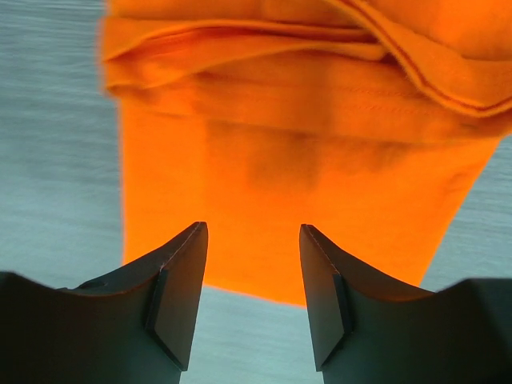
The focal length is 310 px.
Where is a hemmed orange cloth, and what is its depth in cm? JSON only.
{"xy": [273, 118], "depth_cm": 15.2}
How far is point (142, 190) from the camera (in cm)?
19.0
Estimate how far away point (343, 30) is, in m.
0.131
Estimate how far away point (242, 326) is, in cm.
25.6
